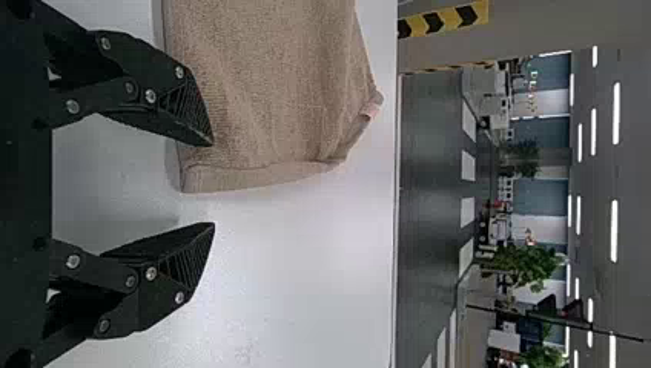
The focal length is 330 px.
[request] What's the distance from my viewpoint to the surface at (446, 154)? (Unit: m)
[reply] 4.954 meters
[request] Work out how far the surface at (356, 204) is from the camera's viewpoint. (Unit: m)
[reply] 0.413 meters
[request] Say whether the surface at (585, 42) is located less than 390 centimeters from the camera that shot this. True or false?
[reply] true
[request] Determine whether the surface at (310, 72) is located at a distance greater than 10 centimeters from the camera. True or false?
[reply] true
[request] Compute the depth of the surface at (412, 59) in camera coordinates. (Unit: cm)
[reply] 252.3 centimeters
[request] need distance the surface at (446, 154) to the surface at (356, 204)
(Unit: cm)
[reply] 486.5 centimeters
